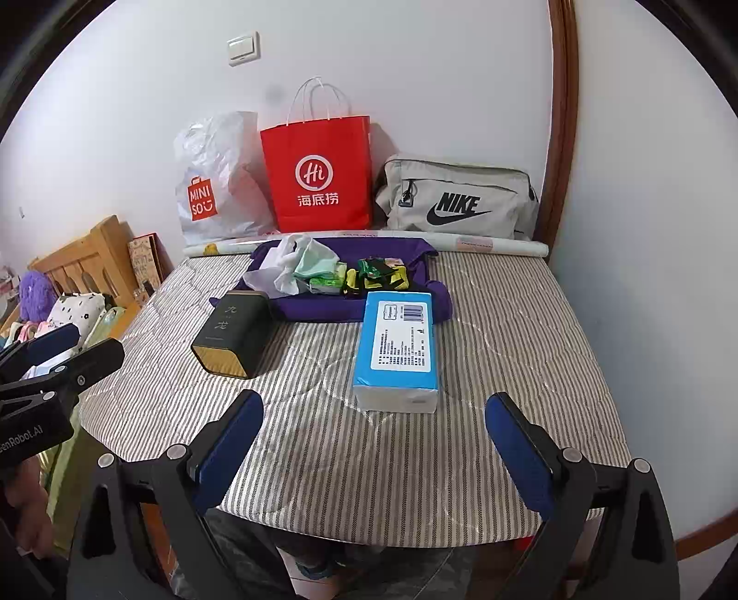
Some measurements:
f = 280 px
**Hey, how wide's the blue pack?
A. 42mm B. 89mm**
B

